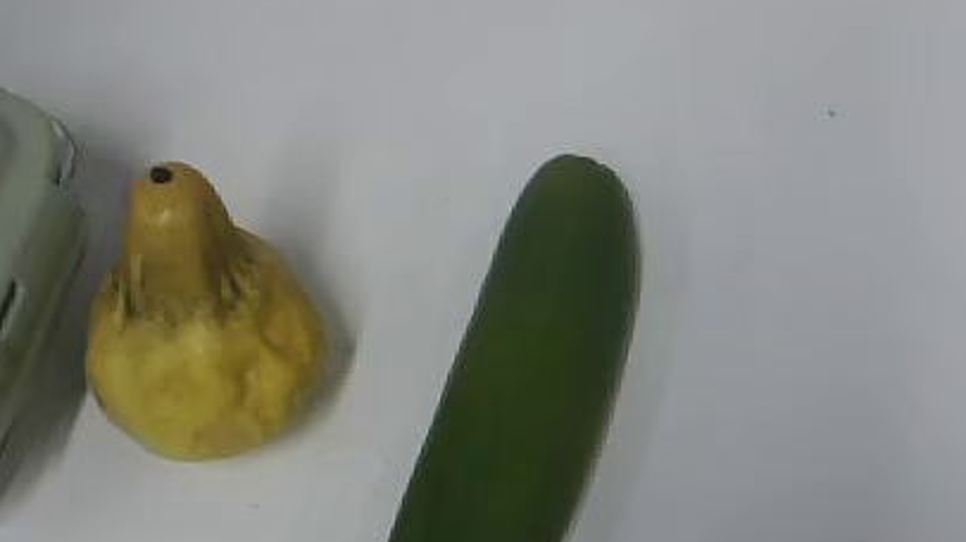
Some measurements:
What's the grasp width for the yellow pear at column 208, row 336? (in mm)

64

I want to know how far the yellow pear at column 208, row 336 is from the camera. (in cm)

31.7

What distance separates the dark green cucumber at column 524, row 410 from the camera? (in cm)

32.8

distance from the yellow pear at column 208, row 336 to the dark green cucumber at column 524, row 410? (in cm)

8.8

